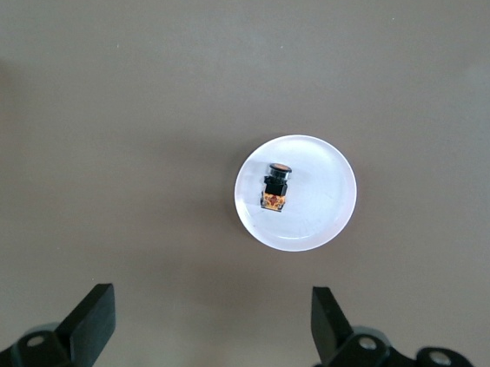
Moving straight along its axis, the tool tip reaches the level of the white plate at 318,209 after 36.1 centimetres.
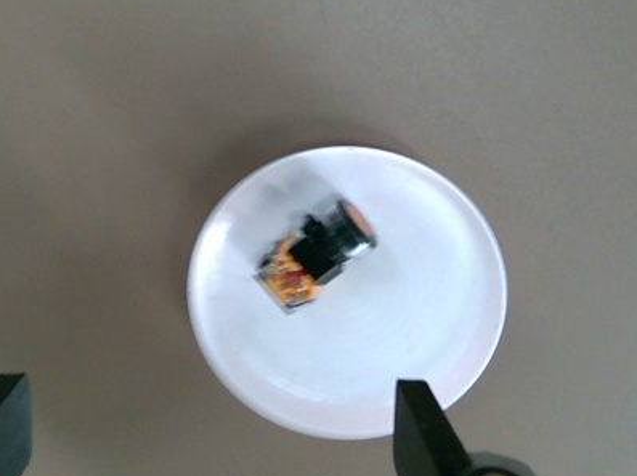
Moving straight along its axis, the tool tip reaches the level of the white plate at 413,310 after 20.7 centimetres.
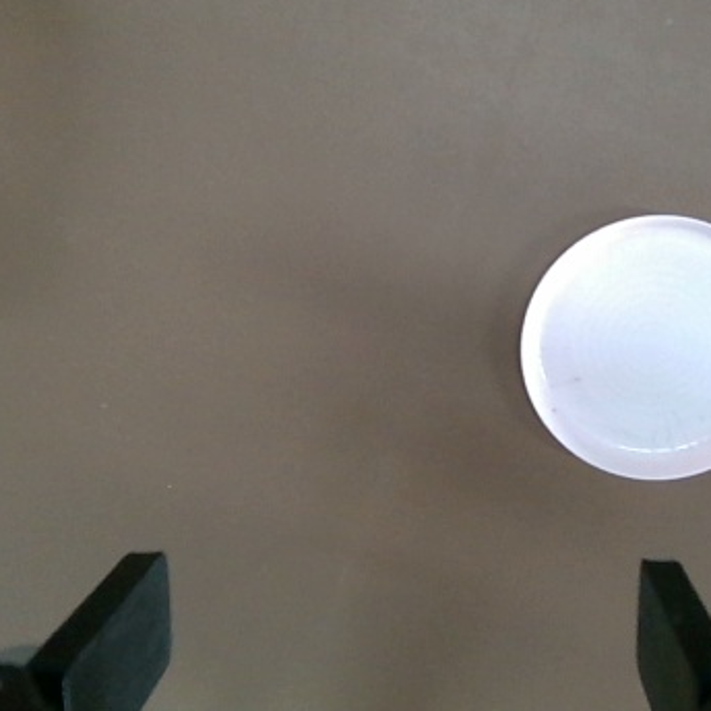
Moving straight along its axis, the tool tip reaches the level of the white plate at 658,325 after 38.9 centimetres.
